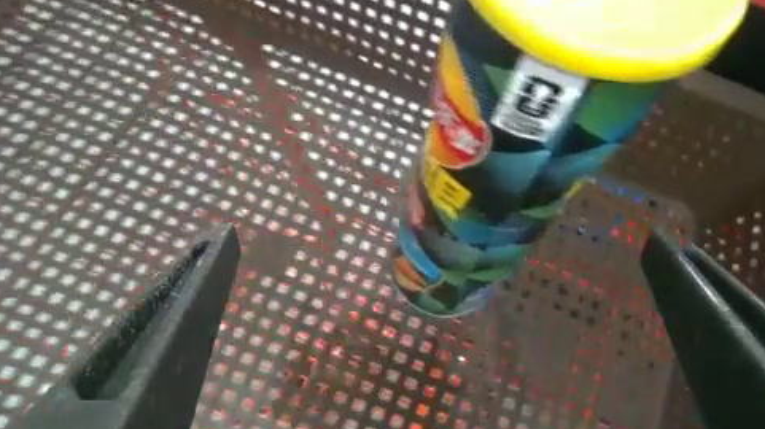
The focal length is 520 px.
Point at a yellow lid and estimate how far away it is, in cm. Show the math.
Position in the image: (627, 30)
Endpoints: (500, 31), (730, 31)
Size in pixels = 730 − 500 = 230 px
True size ≈ 5.5 cm
Depth = focal length × true size / size in pixels = 520 × 5.5 / 230 = 12.4 cm
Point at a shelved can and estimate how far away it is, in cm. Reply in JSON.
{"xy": [563, 53], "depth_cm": 12.6}
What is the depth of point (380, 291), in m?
0.305
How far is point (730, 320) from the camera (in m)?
0.094
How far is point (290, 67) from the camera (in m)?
0.335
